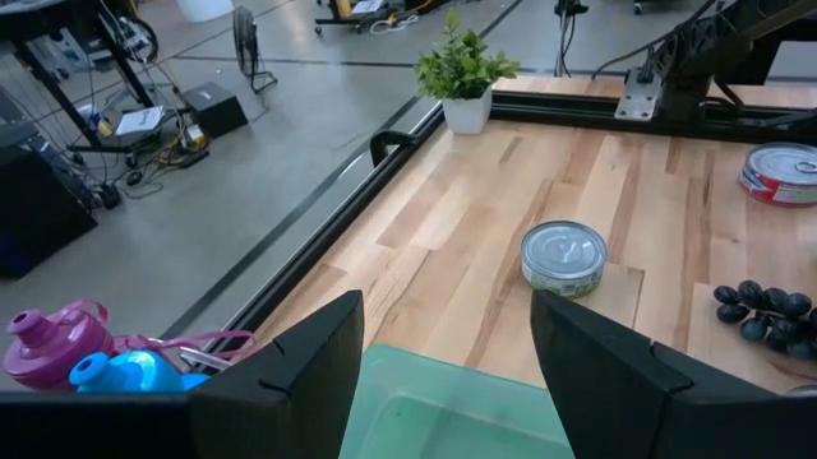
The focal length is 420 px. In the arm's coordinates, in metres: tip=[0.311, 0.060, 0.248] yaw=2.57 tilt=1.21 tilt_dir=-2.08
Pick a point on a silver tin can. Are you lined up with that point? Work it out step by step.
Silver tin can: at (563, 244)
Going straight down, the gripper lands: below the image
Offset right in the image ≈ 0.112 m
Offset up in the image ≈ 0.249 m
Image right, in the arm's axes = (cos(yaw), sin(yaw)) = (cos(2.57), sin(2.57)) = (-0.841, 0.541)
Image up, in the arm's axes = (-sin(yaw), cos(yaw)) = (-0.541, -0.841)
Move = offset right × image right + offset up × image up = 0.112 × (-0.841, 0.541) + 0.249 × (-0.541, -0.841) = (-0.229, -0.149) m
Goal = tip + move = (0.311, 0.060) + (-0.229, -0.149) = (0.082, -0.089) m
Distance to move = √((-0.229)² + (-0.149)²) = 0.273 m
Lined up (within 0.02 m)? 0.273 ≥ 0.02, so no
